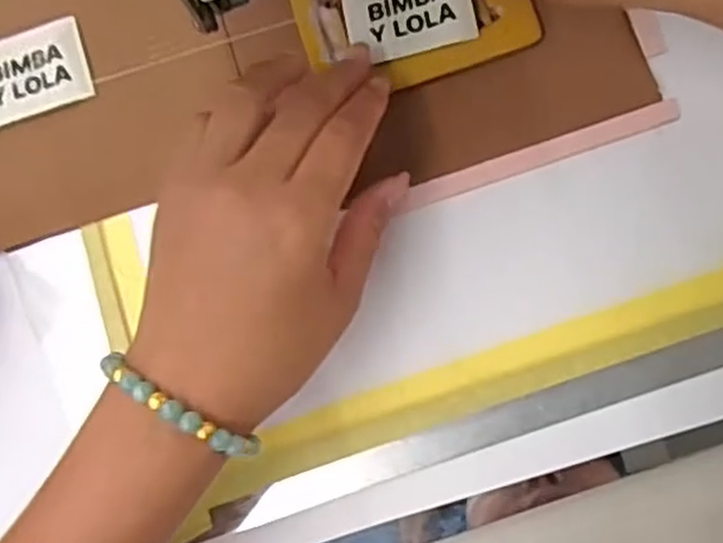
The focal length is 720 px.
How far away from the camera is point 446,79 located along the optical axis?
0.33 meters

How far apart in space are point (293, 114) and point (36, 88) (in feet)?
0.50

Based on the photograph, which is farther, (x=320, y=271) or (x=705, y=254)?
(x=705, y=254)

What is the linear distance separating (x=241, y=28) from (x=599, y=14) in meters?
0.17

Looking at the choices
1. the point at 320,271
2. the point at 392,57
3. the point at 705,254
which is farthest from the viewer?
the point at 392,57

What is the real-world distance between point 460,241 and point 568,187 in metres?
0.05

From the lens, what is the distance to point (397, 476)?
0.33 m

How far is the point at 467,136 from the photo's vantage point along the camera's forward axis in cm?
32.9

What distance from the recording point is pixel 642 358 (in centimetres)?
29.9

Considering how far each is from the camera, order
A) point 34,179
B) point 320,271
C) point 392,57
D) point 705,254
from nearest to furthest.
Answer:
point 320,271 < point 705,254 < point 392,57 < point 34,179

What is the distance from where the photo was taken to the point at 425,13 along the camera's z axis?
33.3cm

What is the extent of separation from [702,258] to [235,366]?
20.0cm

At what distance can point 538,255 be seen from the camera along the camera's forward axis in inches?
12.33

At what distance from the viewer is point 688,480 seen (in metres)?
0.30

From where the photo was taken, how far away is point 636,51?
0.32 m

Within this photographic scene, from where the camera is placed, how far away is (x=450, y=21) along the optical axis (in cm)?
32.9

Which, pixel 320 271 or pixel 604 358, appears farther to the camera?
pixel 604 358

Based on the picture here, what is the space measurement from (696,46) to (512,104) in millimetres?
89

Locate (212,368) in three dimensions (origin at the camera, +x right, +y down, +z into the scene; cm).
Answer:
(-5.1, 3.5, 26.7)

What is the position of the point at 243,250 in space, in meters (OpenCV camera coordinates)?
(-0.039, -0.007, 0.262)

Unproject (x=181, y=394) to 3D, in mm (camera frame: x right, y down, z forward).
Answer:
(-62, 44, 268)

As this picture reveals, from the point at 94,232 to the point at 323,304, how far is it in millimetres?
139

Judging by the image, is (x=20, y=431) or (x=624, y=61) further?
(x=20, y=431)
